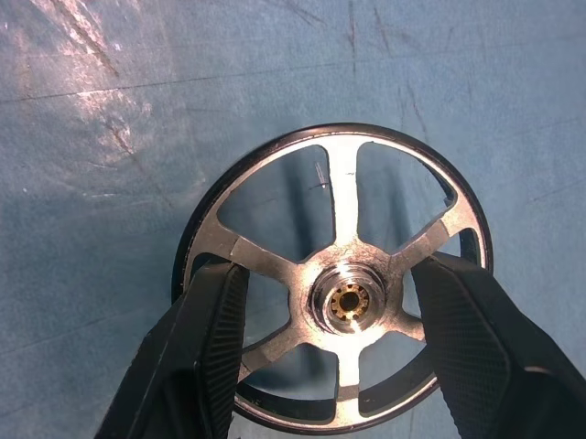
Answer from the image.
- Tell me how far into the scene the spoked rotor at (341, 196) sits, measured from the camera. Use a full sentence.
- From the viewpoint of this photo, the spoked rotor at (341, 196) is 90 millimeters away.
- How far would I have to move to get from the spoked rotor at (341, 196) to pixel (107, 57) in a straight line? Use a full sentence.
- A string stretched from the spoked rotor at (341, 196) to pixel (107, 57) would measure 72 millimeters.
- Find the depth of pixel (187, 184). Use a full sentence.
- The distance from the camera to pixel (187, 184) is 105 millimeters.
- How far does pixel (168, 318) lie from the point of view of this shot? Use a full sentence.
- The photo places pixel (168, 318) at a depth of 73 millimeters.
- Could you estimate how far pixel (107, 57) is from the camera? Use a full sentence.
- Pixel (107, 57) sits 95 millimeters from the camera.
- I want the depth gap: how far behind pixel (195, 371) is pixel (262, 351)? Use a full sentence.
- The front-to-back separation from pixel (195, 371) back to pixel (262, 351) is 36 millimeters.
